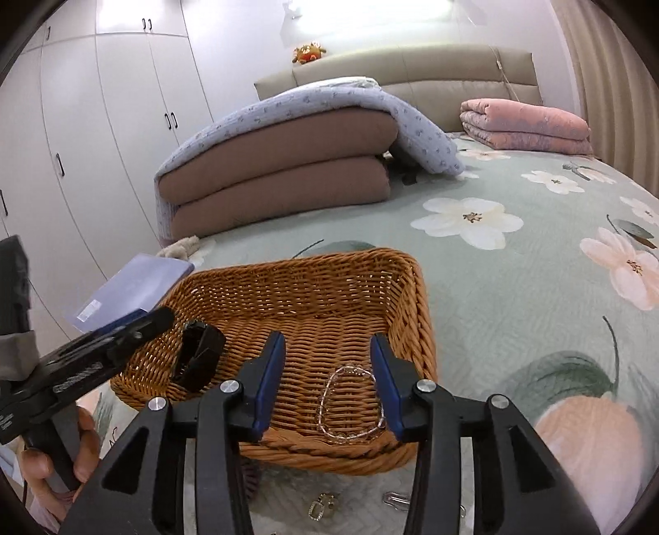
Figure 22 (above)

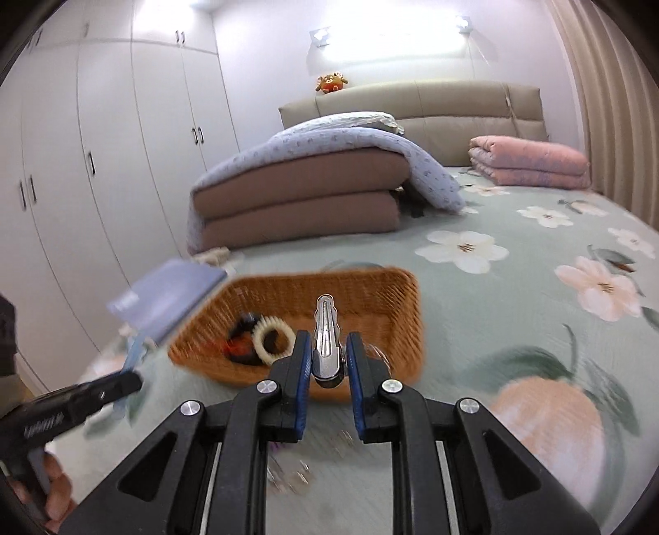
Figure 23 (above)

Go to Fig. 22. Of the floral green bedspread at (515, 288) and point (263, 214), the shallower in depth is the floral green bedspread at (515, 288).
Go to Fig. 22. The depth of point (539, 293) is 0.21m.
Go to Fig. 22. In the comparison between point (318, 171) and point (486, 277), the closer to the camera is point (486, 277).
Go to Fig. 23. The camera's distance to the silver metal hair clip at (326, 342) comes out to 0.12m.
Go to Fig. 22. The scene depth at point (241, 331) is 0.27m.
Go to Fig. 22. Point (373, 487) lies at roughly 0.12m from the camera.
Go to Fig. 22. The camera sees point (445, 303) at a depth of 0.24m.
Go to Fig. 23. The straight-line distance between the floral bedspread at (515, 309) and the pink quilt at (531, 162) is 0.98m.
